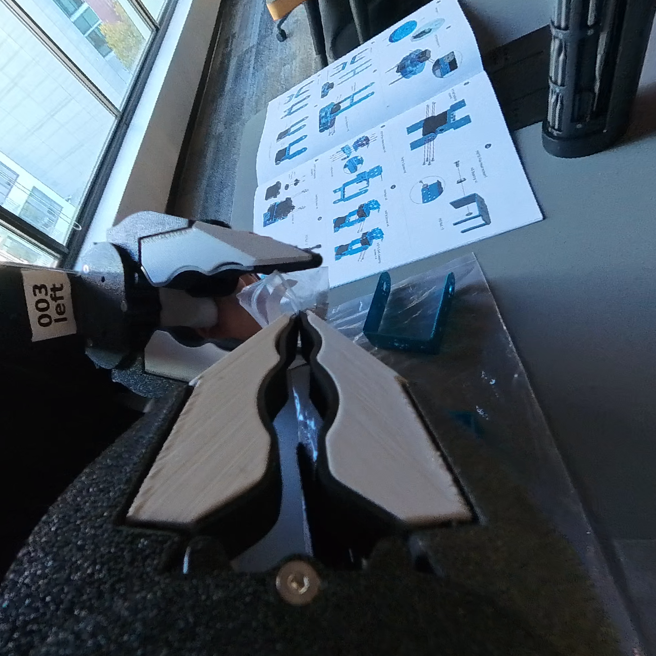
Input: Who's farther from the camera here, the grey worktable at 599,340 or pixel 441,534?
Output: The grey worktable at 599,340 is further away.
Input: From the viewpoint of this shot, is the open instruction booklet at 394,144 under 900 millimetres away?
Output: yes
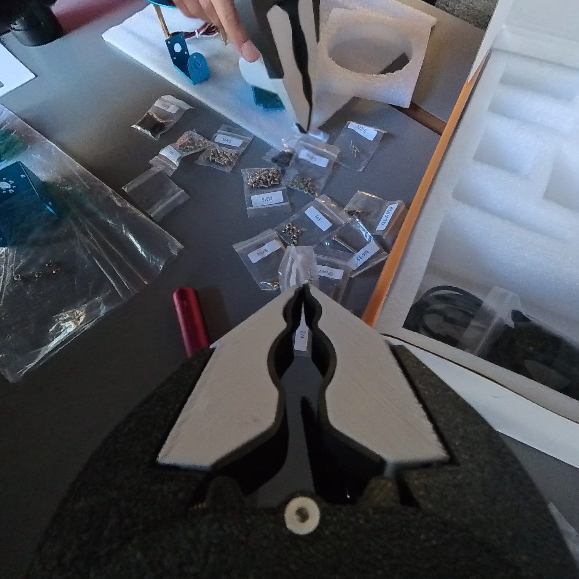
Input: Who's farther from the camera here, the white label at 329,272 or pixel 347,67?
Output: Pixel 347,67 is further away.
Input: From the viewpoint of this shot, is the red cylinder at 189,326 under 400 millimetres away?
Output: yes
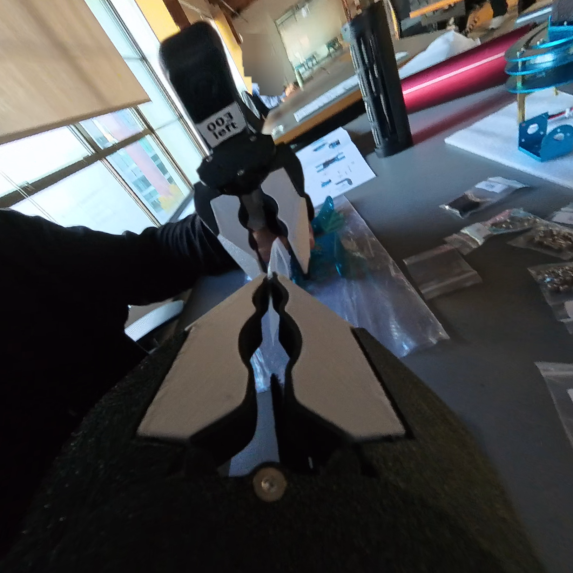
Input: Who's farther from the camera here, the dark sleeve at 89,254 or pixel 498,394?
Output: The dark sleeve at 89,254 is further away.
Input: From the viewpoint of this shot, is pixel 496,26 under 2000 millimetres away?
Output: no
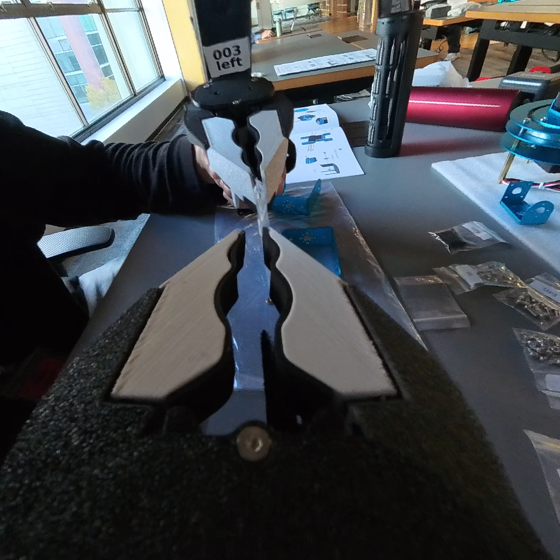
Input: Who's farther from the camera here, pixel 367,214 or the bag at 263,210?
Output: Pixel 367,214 is further away.
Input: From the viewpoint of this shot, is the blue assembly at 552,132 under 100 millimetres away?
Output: no
